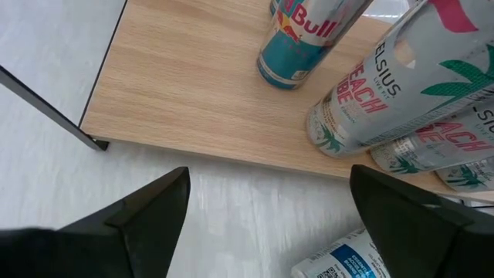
lateral gap from the jaws to the carried can at 453,142 (meters): right 0.123
forward distance from the fingertips along the gripper's axis to the carried can at 453,142 (meters): 0.053
